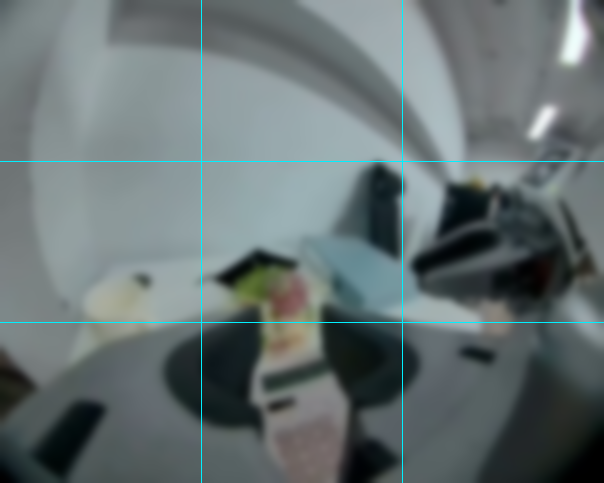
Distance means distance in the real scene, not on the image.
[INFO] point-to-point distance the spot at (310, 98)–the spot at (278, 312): 0.67 meters
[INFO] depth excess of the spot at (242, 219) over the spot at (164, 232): 0.13 meters
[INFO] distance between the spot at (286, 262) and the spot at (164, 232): 0.36 meters
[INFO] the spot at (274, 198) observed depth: 0.55 meters
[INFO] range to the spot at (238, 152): 0.42 meters
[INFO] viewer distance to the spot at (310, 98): 0.47 meters
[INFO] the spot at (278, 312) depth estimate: 0.23 meters
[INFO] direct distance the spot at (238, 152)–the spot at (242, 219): 0.21 meters
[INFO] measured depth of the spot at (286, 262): 0.49 meters
